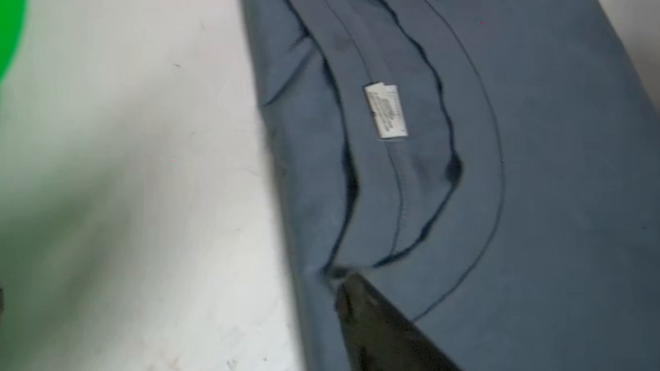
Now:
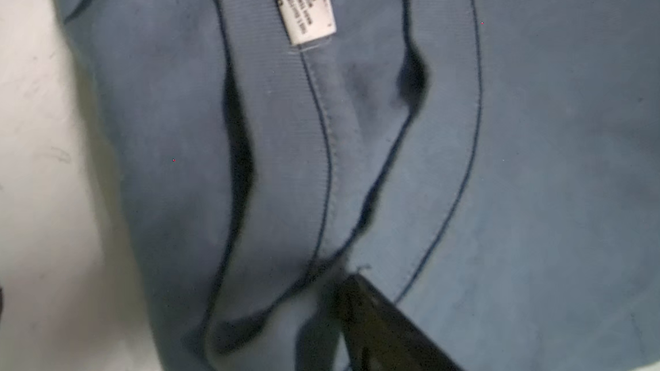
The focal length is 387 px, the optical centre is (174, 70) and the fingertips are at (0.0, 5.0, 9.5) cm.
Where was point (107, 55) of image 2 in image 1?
[284, 122]
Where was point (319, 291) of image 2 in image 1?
[396, 268]
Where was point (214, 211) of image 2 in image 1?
[336, 207]
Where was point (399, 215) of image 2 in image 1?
[447, 242]
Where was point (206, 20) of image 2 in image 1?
[335, 116]
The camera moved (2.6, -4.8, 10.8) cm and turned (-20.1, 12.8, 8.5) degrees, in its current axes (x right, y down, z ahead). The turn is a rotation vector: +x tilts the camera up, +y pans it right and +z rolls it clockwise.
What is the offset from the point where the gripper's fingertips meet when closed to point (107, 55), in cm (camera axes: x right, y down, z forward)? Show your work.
In image 1: (284, 122)
Lens distortion: small
Without the rotation = (284, 122) rotated by (20.1, -12.8, -8.5) degrees = (192, -25)
Shift in x = 192 - 107 = 85 px
Pixels from centre = 192 - 174 = 18 px
Depth = (focal length · move right - pixels from centre · move ahead) / shift = (387 · 2.6 - 18 · 10.8) / 85 = (1006.2 - 194.4) / 85 = 811.8 / 85 = 9.6 cm
Right of the camera = (x - centre x) · depth / focal length = (107 - 174) · 9.6 / 387 = -1.7 cm
Down from the camera = (y - centre y) · depth / focal length = (55 - 70) · 9.6 / 387 = -0.4 cm
From the fingertips = (right, down, depth) - fingertips = (-1.7, -0.4, 9.6) - (0.0, 5.0, 9.5) = (-1.7, -5.4, 0.1) cm
Would the fingertips close on that exact spot? no
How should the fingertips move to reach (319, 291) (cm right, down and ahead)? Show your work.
In image 1: (396, 268)
Lens distortion: small
Without the rotation = (396, 268) rotated by (20.1, -12.8, -8.5) degrees = (291, 85)
Shift in y = 85 - 291 = -206 px
Pixels from centre = 85 - 70 = 15 px
Depth = (focal length · move down - pixels from centre · move ahead) / shift = (387 · (-4.8) - 15 · 10.8) / (-206) = (-1857.6 - 162) / (-206) = -2019.6 / (-206) = 9.8 cm
Right of the camera ≈ 3.7 cm
Down from the camera ≈ 5.3 cm
From the fingertips = (right, down, depth) - fingertips = (3.7, 5.3, 9.8) - (0.0, 5.0, 9.5) = (3.7, 0.3, 0.3) cm
Would the fingertips close on that exact spot? maybe
